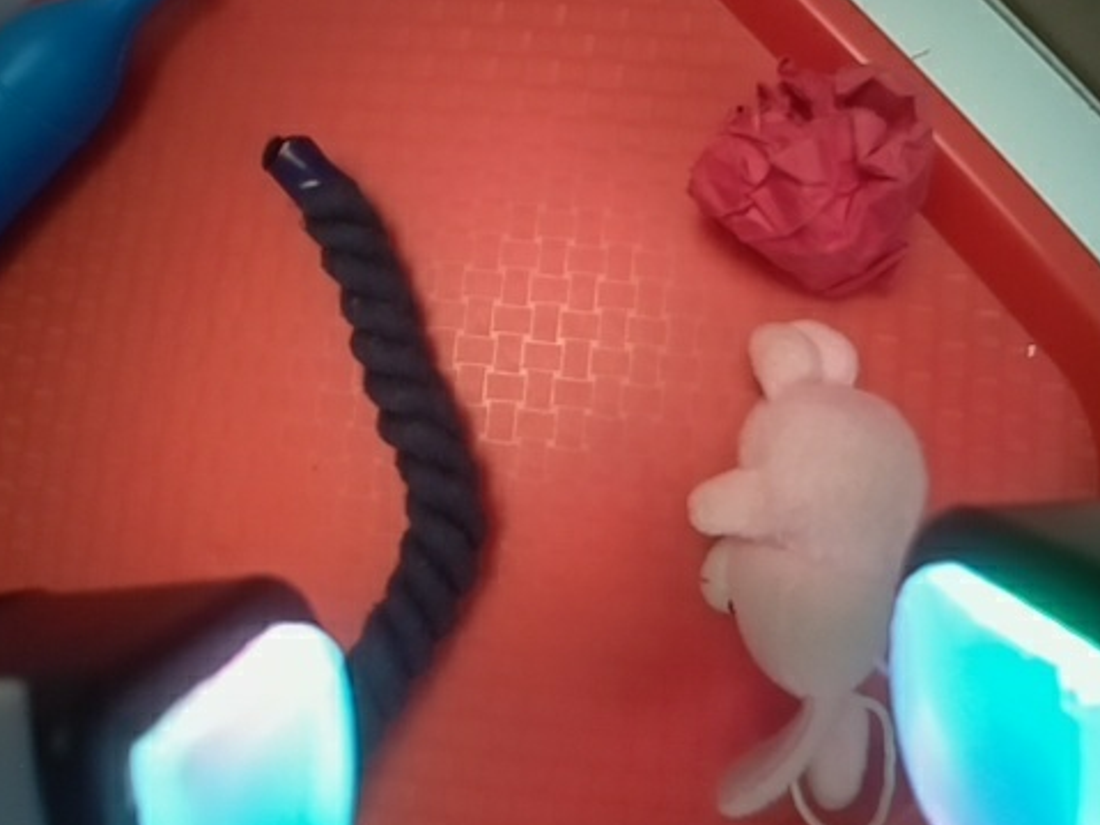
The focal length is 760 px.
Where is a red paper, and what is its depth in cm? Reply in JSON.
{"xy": [816, 173], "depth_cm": 14.2}
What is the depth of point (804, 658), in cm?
14.6
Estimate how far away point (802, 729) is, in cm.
14.7
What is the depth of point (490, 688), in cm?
17.6
